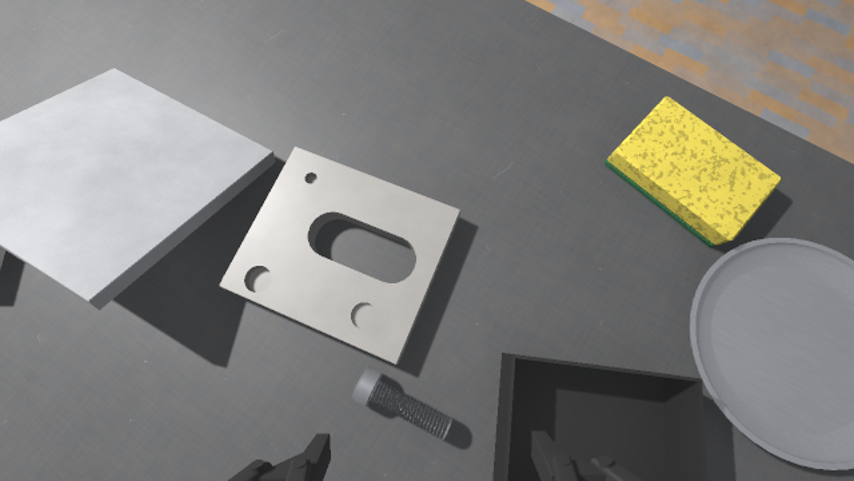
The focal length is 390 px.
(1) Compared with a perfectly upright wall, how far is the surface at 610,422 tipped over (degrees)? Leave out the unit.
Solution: 90
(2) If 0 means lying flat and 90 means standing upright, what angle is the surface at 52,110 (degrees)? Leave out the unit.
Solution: 23
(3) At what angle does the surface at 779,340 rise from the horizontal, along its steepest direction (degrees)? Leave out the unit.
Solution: 0
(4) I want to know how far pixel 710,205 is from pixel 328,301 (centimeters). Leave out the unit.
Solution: 29
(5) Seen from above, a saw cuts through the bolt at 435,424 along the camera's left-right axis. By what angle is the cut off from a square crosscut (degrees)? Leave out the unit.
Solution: 59
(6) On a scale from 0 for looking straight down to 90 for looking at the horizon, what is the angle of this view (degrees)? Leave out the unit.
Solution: 15
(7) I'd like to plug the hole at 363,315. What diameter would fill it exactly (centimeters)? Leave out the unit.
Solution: 2
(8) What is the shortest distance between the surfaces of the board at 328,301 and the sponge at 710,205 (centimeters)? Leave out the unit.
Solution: 13
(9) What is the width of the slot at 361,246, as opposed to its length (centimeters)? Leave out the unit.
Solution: 4
